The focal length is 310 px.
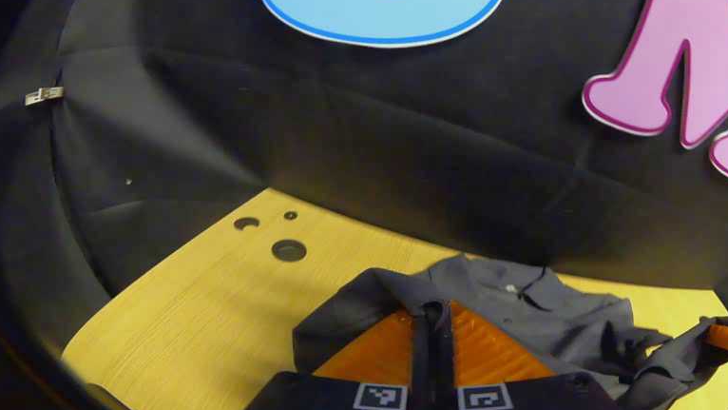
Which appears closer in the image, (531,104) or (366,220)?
(531,104)

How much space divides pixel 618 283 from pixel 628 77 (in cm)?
45.5

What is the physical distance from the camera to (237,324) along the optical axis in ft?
1.07

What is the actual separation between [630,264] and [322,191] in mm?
544

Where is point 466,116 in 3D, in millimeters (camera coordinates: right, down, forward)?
(105, -105, 293)

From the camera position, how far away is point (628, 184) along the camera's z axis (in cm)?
26.3

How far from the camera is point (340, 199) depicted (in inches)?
19.75

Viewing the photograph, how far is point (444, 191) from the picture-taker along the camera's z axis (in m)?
0.39

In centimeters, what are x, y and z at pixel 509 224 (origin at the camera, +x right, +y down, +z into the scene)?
(20.1, 3.6, 38.9)

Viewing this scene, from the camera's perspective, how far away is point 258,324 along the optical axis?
33.4 centimetres

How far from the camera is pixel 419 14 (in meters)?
0.23

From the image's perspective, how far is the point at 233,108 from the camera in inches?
17.02

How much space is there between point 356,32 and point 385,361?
303mm

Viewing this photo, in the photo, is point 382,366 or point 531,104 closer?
point 382,366

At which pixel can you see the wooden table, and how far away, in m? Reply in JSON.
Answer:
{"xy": [208, 324], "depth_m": 0.316}

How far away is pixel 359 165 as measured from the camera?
416 mm

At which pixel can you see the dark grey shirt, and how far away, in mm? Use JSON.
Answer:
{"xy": [531, 310], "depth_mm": 381}

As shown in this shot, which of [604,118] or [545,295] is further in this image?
[545,295]

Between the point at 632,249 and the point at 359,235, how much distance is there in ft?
1.50
